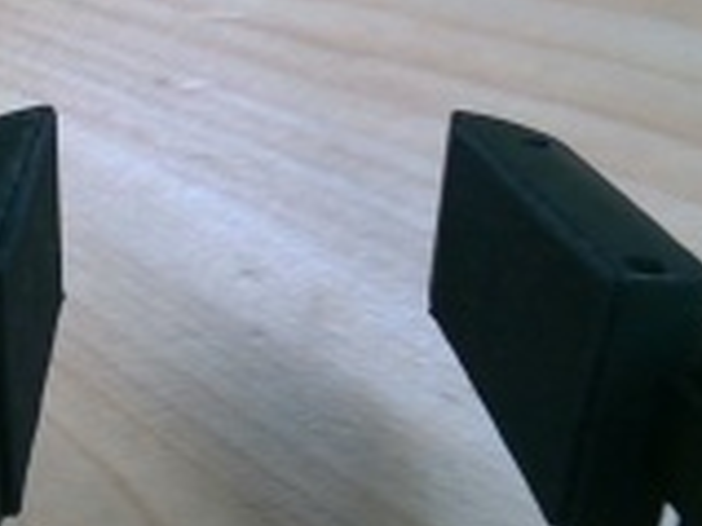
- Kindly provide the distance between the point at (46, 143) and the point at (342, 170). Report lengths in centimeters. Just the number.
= 6.3
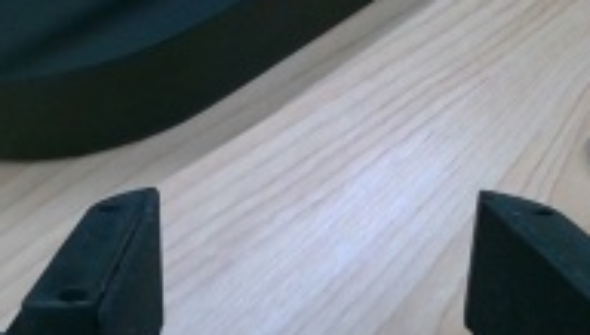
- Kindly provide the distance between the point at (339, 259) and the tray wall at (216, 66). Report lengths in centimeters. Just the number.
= 6.5
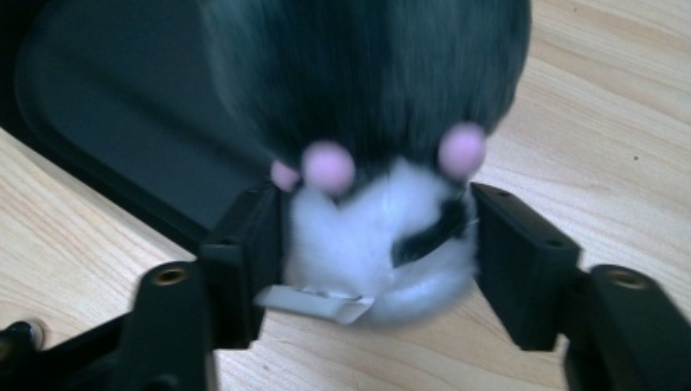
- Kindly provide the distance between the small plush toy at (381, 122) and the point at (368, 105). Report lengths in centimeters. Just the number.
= 0.5
